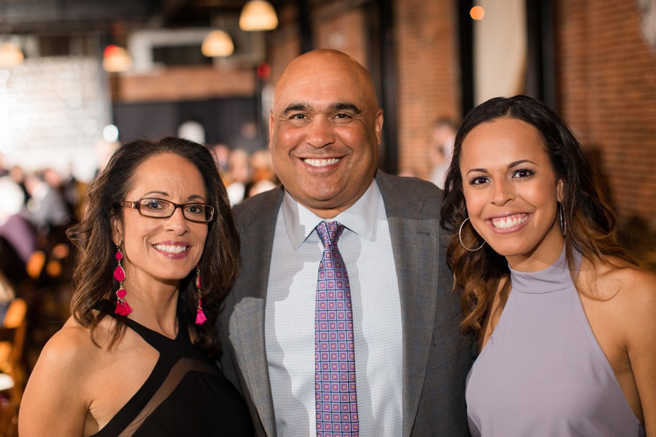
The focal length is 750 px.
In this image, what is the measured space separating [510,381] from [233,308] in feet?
2.72

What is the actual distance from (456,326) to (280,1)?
13.4m

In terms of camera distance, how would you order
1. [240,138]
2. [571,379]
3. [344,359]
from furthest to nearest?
[240,138] → [344,359] → [571,379]

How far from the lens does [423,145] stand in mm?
9741

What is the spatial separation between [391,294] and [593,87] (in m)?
4.54

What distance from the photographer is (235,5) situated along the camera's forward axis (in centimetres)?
1631

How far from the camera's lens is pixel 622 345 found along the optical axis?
5.76 feet

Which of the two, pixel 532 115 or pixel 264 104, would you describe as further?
pixel 264 104

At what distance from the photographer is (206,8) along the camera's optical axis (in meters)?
16.6

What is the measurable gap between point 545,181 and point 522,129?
0.14 meters

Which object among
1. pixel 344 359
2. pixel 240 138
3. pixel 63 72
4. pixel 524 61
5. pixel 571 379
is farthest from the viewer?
pixel 63 72

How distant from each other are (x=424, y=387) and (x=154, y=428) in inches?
28.8

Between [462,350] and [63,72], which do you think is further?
[63,72]

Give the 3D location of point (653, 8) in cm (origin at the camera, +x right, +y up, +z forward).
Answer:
(218, 141, 500)

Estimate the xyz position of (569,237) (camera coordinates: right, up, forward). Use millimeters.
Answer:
(612, -48, 1884)

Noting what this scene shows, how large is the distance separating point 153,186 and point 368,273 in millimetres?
680

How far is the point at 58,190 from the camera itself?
1025cm

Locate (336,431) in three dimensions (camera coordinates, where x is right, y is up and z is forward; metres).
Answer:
(0.02, -0.59, 2.07)

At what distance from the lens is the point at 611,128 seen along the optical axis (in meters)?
5.86

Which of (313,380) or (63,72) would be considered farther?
(63,72)

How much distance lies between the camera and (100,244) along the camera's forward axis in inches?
79.3

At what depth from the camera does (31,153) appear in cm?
1678

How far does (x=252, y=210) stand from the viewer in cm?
241
